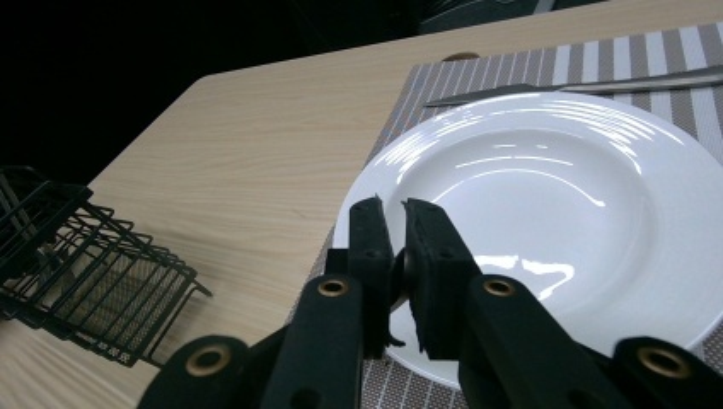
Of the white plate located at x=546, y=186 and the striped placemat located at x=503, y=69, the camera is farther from the striped placemat.
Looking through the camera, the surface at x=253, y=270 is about 0.315 metres away.
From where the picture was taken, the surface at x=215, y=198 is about 0.415 metres away.
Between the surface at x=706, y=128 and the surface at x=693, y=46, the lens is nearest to the surface at x=706, y=128.
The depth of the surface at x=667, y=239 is 0.178 metres.
